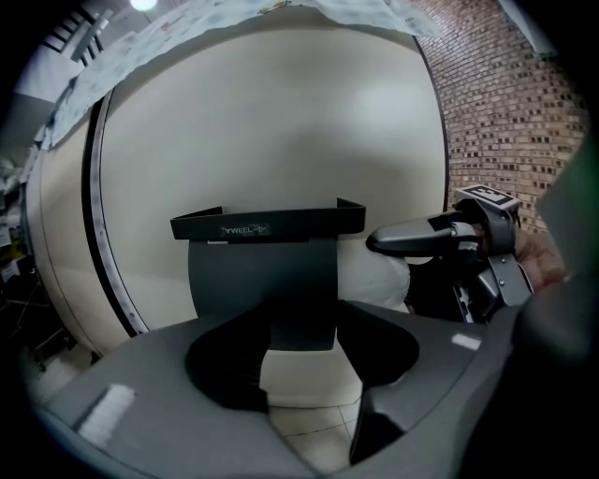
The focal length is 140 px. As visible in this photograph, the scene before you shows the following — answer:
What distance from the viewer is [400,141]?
6.66 inches

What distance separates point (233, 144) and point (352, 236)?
22.7cm

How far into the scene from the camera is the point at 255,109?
0.160 metres

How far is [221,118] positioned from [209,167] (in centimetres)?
8.2

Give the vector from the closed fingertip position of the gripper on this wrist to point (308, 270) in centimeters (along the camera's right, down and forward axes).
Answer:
(-0.2, -2.9, -0.7)

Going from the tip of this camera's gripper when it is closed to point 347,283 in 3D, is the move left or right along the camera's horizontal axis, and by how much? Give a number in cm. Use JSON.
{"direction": "right", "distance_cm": 3.4}

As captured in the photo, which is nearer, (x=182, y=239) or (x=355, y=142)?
(x=182, y=239)

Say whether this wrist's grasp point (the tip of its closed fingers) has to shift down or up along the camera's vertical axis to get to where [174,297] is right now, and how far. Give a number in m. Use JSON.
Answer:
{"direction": "down", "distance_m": 0.086}

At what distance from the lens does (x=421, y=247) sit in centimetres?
10.0

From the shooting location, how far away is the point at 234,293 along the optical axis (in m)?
0.115

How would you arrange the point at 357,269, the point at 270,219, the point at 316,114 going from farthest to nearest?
the point at 316,114 > the point at 357,269 > the point at 270,219

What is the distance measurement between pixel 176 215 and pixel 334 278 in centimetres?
27.5

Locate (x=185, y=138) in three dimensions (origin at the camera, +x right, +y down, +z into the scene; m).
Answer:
(-0.192, -0.167, 0.168)

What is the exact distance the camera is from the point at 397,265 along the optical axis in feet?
0.376

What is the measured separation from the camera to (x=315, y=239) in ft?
0.341

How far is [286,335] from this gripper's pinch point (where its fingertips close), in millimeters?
38

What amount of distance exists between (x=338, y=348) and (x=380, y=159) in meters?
0.397

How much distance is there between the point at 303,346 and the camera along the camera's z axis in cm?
11.0

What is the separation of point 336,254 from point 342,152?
155 millimetres

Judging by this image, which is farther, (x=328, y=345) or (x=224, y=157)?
(x=224, y=157)

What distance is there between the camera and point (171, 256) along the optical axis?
0.740 feet

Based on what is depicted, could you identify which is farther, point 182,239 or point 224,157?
point 224,157

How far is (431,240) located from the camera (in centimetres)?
9.4

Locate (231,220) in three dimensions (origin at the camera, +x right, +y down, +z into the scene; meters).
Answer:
(-0.052, -0.014, 0.100)

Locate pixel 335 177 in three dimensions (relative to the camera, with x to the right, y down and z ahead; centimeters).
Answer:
(4.9, -8.6, 18.8)

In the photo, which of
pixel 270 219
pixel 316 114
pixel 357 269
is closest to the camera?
pixel 270 219

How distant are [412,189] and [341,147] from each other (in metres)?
0.135
